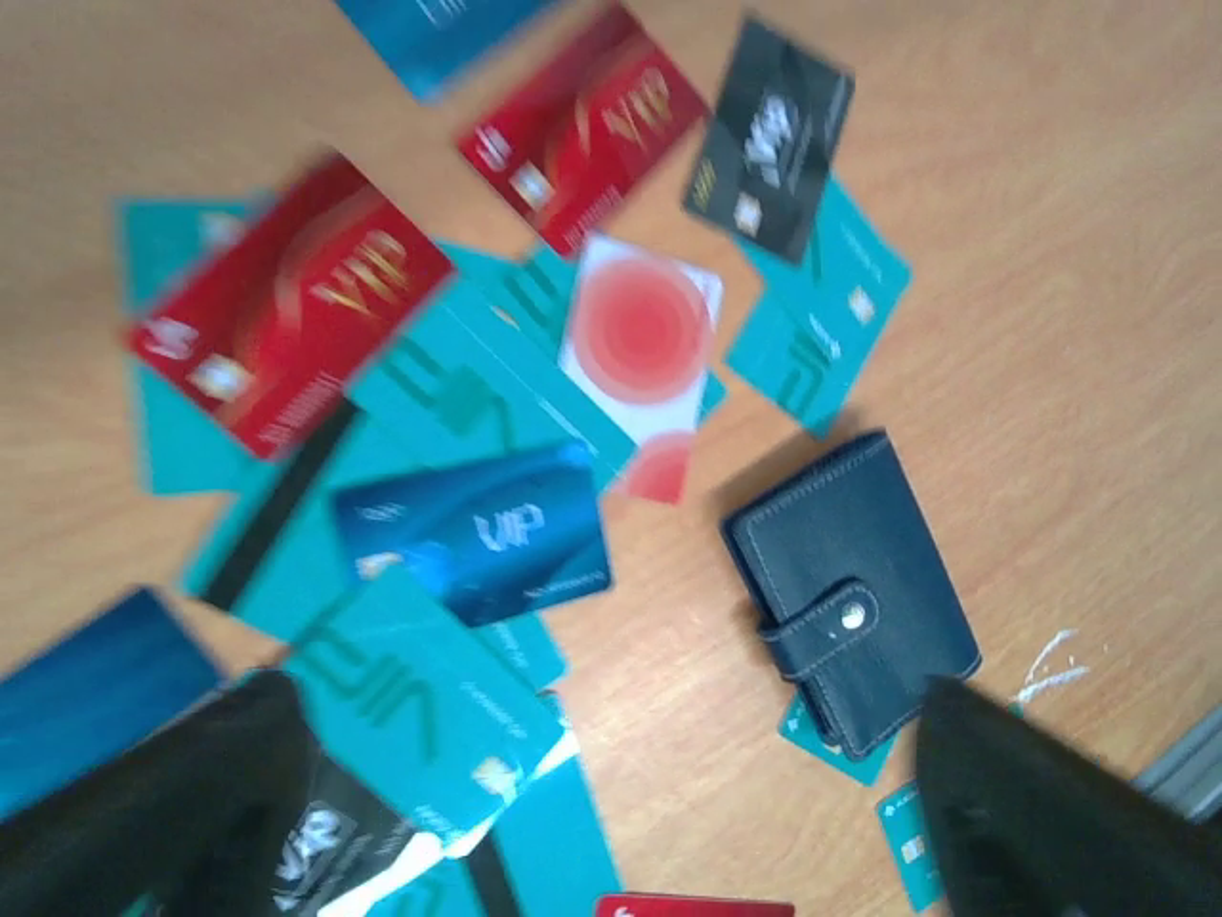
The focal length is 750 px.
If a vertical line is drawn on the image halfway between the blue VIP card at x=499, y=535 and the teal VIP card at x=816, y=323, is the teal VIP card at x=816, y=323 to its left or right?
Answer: Right.
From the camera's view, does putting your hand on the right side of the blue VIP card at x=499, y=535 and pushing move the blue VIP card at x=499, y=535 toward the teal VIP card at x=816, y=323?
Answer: No.
